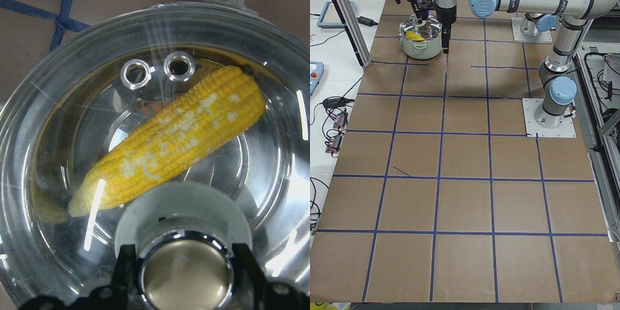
In 3D, how far are the fingertips from the silver-and-cream knob at <186, 273>?

Approx. 0.9 inches.

